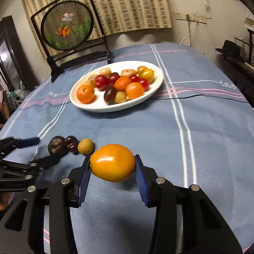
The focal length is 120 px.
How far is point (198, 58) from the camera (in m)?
0.337
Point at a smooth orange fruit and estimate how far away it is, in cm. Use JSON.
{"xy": [113, 162], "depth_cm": 10.0}
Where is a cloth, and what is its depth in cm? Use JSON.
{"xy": [203, 146], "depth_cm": 14.5}
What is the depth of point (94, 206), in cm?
13.8
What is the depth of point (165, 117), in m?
0.205
